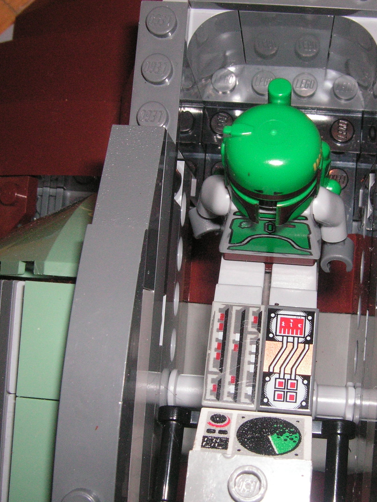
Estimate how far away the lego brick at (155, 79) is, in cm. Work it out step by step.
Opposite edges: (164, 1), (153, 126)
Physical size ≈ 2.0 cm
Size in the image = √((164 − 153)² + (126 − 1)²) = 125 px
Focal length ≈ 790 px
Distance = focal length × physical size ÷ size in the image = 790 × 2.0 ÷ 125 = 12.6 cm
